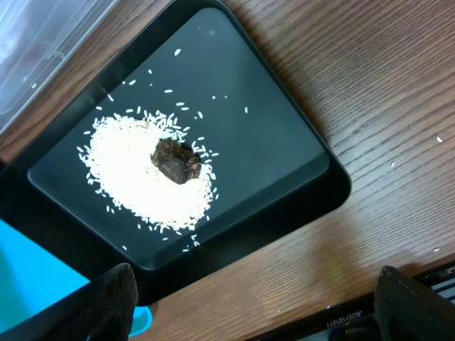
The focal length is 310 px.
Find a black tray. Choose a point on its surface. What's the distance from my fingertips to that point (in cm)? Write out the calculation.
Where the fingertips would meet: pixel (253, 282), depth ≈ 9.5 cm
Black tray: pixel (282, 178), depth ≈ 28.4 cm
Forward = object depth - fingertip depth = 28.4 - 9.5 = 18.9 cm
Right of the fingertips ≈ 2.7 cm
Down from the fingertips ≈ -2.6 cm
Total distance = √(forward² + right² + down²) = √(18.9² + 2.7² + (-2.6)²) = 19.3 cm
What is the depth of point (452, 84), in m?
0.23
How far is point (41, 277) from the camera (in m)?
0.37
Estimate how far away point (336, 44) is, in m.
0.22
